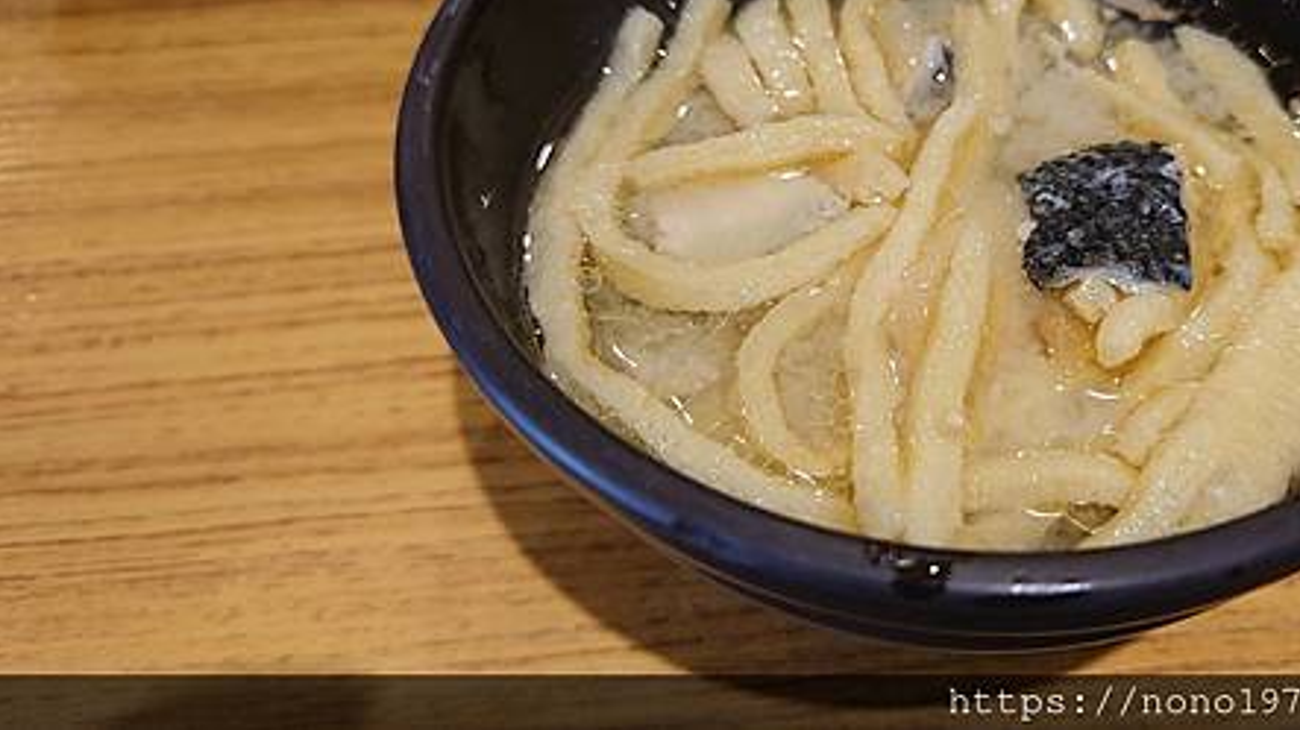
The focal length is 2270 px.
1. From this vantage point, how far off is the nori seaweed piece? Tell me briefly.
That's 8.9 inches.
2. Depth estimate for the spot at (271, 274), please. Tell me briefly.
I'd estimate 10.2 inches.
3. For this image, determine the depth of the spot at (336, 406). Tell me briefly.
Roughly 9.6 inches from the viewpoint.
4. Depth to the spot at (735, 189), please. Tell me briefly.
About 9.3 inches from the camera.
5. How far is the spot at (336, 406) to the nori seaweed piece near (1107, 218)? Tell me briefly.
Roughly 3.4 inches.
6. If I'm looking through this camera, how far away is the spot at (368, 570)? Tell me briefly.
About 9.1 inches from the camera.
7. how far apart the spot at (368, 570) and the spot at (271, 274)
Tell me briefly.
Roughly 1.7 inches in a straight line.
